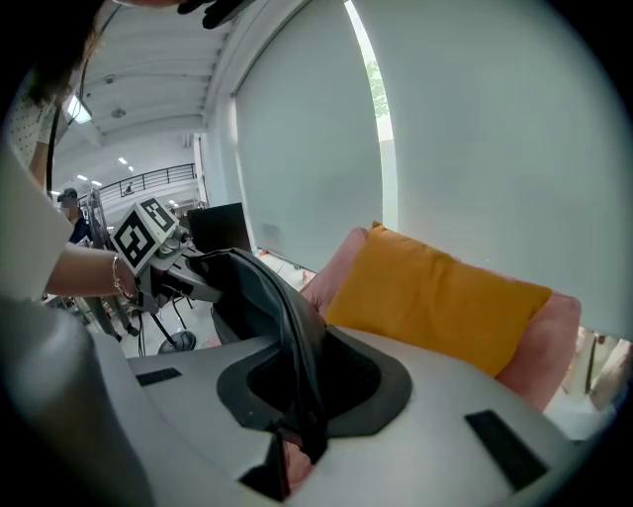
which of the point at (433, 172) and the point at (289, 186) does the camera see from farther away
the point at (289, 186)

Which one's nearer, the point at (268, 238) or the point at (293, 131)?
the point at (293, 131)

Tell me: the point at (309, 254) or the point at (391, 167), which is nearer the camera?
the point at (391, 167)

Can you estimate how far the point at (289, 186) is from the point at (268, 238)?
726 mm

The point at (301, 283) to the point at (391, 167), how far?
984 mm

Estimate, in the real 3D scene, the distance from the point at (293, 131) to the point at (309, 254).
883 mm

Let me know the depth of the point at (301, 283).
1175 mm

